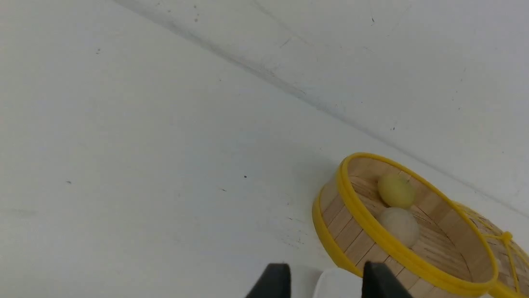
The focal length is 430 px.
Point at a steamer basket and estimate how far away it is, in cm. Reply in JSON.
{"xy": [450, 288], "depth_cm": 44.6}
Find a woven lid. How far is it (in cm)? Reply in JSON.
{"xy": [521, 291], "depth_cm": 62.0}
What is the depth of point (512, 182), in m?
0.961
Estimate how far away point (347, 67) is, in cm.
79.5
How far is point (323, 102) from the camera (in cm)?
82.8
